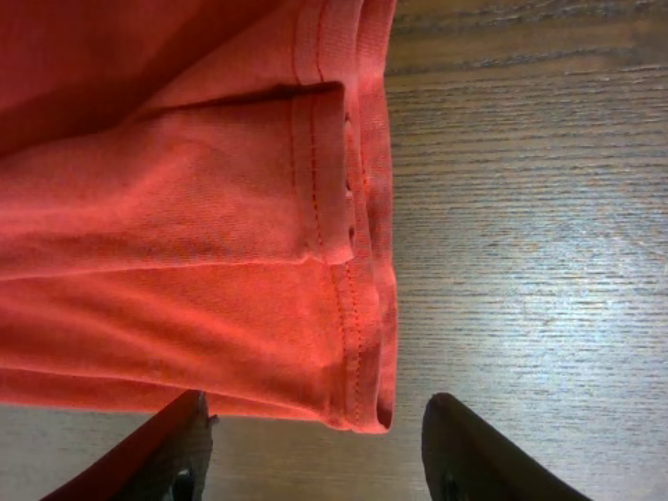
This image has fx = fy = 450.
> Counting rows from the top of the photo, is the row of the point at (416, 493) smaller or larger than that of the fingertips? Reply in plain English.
The row number is larger for the point at (416, 493).
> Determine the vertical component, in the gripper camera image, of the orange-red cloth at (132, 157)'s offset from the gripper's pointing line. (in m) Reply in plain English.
Target offset 0.042 meters up.
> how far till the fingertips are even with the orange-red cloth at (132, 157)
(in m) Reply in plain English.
Something like 0.055 meters.
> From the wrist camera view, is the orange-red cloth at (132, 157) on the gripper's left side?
Yes.
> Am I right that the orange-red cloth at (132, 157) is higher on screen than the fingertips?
Yes.
